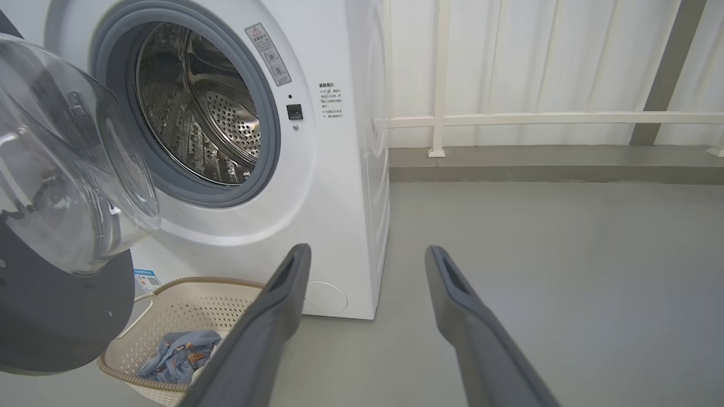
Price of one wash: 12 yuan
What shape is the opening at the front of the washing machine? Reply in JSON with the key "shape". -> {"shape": "round"}
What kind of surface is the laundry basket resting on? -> A smooth grey floor
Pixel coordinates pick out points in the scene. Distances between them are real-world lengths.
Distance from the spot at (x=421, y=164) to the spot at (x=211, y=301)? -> 85.6 centimetres
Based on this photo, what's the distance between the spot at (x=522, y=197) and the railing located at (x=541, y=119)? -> 32.1 centimetres
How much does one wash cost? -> 12 yuan
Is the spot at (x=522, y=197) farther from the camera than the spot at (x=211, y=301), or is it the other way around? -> The spot at (x=522, y=197)
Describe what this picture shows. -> A two-fingered gripper reaches toward a white front-loading washing machine with its door open, beside a beige basket holding some blue cloth on a grey floor.
